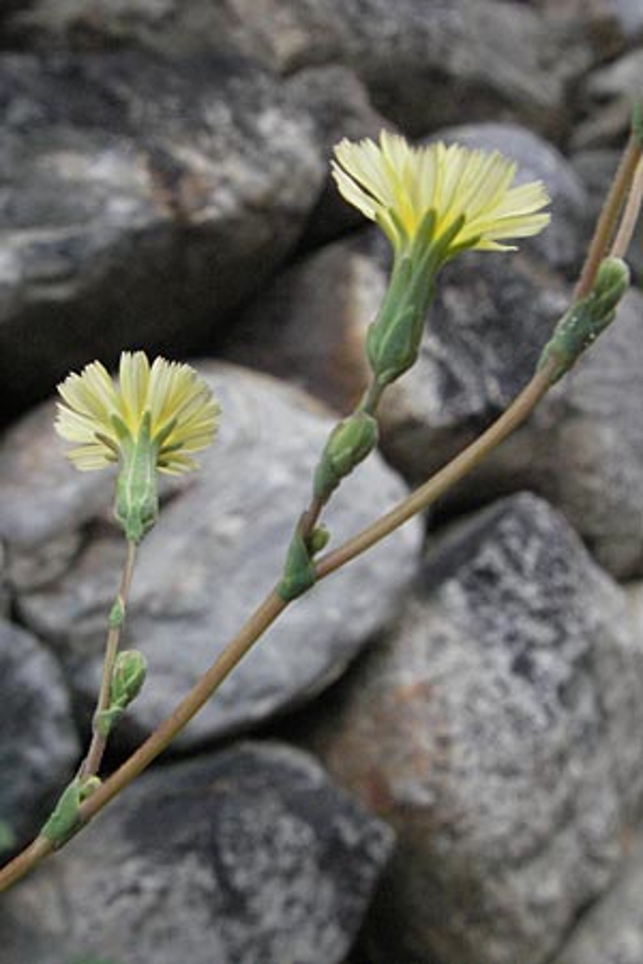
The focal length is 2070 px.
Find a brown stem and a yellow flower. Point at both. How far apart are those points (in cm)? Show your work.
Brown stem: at (108, 669), depth ≈ 16.1 cm
Yellow flower: at (438, 191), depth ≈ 14.9 cm
Gap in the image plane ≈ 4.3 cm
Depth gap = 16.1 - 14.9 = 1.2 cm
Distance = √(gap in the image plane² + depth gap²) = √(4.3² + 1.2²) = 4.5 cm
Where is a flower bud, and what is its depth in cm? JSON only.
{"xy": [344, 453], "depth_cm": 14.7}
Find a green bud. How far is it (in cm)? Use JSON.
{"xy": [406, 305], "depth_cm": 15.1}
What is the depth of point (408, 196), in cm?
15.0
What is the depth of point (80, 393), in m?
0.170
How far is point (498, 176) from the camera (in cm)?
14.6
